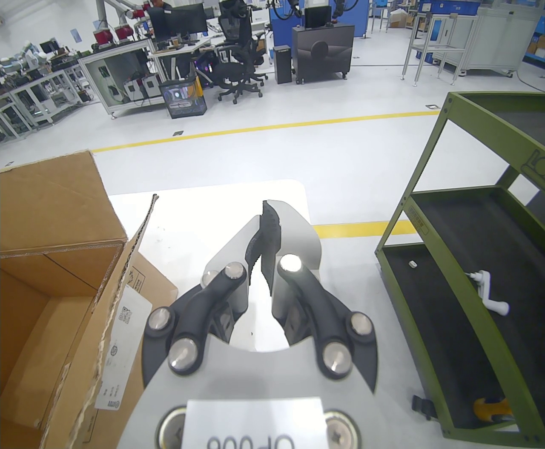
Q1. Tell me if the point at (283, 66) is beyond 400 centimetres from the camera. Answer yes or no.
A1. No.

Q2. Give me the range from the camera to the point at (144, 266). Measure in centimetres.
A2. 30.5 centimetres.

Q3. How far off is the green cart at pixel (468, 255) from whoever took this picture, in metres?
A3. 0.543 metres.

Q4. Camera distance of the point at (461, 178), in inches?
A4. 52.9 inches.

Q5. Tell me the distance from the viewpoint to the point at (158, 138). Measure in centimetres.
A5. 237.4 centimetres.

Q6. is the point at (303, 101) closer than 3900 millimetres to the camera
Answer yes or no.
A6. Yes.

